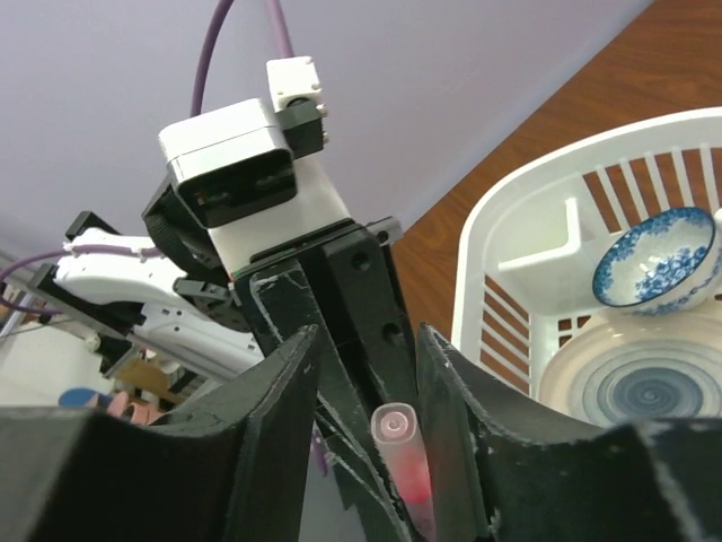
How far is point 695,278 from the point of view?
0.358m

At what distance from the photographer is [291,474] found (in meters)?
0.093

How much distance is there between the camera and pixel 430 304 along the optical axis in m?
0.685

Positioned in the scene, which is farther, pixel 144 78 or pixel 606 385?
pixel 144 78

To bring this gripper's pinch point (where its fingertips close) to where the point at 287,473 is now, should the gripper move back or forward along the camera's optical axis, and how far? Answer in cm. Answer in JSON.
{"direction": "back", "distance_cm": 6.2}

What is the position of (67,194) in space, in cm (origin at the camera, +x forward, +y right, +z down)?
(64.1, -44.3, -12.1)

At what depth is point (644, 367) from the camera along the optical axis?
0.399 metres

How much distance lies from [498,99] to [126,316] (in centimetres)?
67.1

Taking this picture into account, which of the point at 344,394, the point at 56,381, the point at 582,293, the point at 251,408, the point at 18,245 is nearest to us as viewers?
the point at 251,408

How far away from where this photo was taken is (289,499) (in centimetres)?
9.0

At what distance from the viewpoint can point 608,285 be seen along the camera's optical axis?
45.4 cm

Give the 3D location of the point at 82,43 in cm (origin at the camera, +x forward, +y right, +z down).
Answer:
(55.1, -36.1, -29.5)

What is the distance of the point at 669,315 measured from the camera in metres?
0.409

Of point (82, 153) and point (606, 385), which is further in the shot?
point (82, 153)

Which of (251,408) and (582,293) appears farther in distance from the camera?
(582,293)

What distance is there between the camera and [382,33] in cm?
65.6

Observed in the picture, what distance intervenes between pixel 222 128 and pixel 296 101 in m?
0.034

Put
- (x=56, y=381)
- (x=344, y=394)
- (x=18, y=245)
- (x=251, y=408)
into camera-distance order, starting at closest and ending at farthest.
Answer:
(x=251, y=408) < (x=344, y=394) < (x=18, y=245) < (x=56, y=381)

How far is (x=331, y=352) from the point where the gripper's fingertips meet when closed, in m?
0.031

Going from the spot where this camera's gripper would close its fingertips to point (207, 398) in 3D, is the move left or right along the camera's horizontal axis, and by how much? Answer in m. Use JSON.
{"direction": "left", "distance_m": 0.030}

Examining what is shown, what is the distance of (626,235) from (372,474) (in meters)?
0.413

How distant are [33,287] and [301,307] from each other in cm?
37.0

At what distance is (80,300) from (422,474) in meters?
0.436

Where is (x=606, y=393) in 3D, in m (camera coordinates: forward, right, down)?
(0.396, 0.213, 0.104)

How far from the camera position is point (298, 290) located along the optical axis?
174 millimetres

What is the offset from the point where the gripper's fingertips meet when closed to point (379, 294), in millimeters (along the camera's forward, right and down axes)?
(32, 5, -11)

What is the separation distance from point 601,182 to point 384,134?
0.384 m
